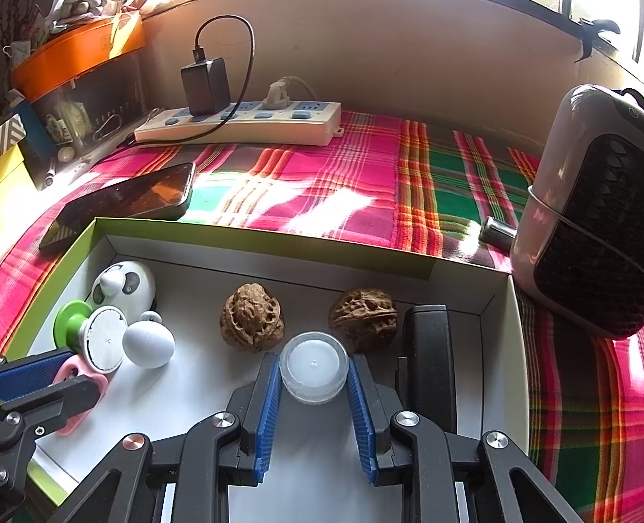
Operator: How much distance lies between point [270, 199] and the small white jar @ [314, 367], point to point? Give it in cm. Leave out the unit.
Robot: 13.7
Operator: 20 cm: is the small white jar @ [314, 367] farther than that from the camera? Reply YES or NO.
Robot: NO.
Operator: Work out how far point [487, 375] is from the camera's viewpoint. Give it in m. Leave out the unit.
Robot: 0.114
